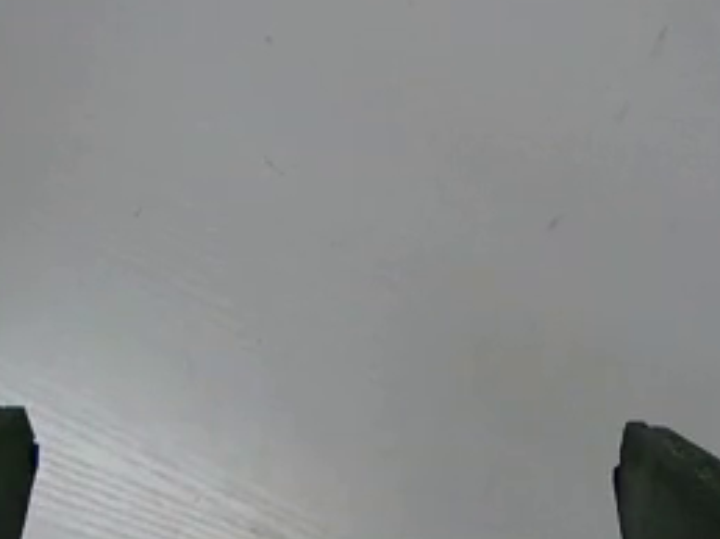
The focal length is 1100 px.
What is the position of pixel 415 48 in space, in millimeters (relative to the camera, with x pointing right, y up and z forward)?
(23, 93, 465)

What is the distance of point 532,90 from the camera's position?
0.465 metres

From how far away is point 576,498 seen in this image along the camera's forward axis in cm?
40.9

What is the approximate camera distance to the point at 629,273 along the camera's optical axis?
1.449 ft

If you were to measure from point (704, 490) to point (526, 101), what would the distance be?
1.195ft

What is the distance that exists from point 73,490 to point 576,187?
232 millimetres

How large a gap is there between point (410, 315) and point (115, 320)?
0.370ft

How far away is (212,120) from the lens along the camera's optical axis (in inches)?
17.49

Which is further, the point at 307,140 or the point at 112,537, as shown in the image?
the point at 307,140

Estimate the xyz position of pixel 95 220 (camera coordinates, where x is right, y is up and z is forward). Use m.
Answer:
(-0.102, 0.019, 0.425)

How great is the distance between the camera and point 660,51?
1.571ft

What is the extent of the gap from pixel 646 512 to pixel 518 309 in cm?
30.0

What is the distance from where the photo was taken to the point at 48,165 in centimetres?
43.0

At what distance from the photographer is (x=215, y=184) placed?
1.428 feet

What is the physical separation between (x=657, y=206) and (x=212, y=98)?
0.188 m

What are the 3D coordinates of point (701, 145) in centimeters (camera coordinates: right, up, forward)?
(14.5, 5.2, 46.5)

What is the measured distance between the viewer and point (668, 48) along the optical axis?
0.480m

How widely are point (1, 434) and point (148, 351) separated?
272mm

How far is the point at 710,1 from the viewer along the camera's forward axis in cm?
49.1
